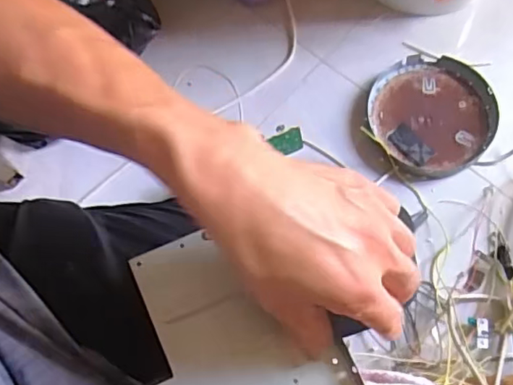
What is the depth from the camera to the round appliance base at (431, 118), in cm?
88.5
